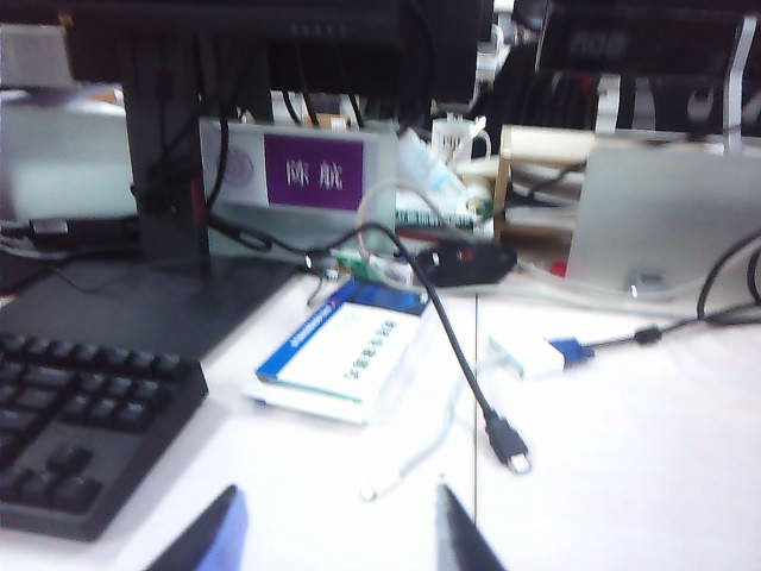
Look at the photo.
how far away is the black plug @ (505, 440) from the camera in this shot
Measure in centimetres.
About 36.8 centimetres
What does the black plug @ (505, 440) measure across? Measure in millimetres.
About 21 millimetres
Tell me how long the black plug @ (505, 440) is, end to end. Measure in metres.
About 0.046 metres
